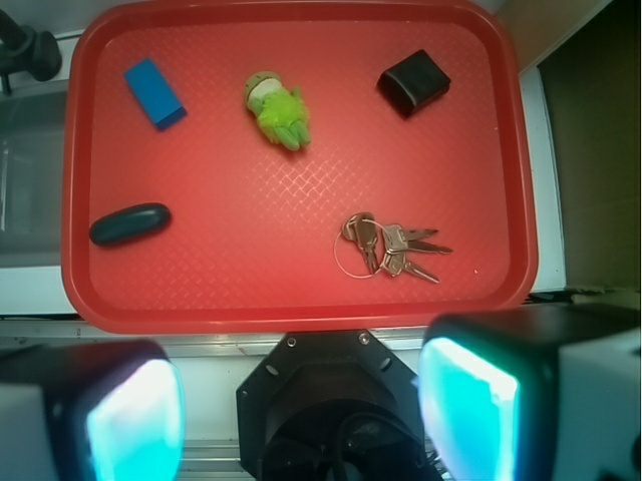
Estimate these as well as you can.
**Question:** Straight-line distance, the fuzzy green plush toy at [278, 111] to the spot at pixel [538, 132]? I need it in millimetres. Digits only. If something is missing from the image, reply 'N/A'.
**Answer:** 251

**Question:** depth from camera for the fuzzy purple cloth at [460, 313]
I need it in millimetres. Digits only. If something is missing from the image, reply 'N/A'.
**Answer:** N/A

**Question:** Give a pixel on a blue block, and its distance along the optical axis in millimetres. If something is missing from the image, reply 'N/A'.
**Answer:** [154, 92], 280mm

